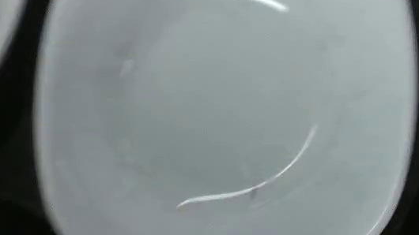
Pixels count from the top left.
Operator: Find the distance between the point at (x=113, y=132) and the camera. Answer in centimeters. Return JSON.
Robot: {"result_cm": 25.4}
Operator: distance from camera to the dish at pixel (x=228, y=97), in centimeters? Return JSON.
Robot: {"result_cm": 26.1}
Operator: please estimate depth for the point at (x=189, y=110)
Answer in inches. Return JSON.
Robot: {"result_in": 10.3}
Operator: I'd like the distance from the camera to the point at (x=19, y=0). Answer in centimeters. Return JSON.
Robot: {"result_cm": 24.6}
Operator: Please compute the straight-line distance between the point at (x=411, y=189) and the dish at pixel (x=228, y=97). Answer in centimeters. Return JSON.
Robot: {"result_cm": 7.4}
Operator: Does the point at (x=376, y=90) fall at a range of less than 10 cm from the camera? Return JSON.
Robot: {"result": false}
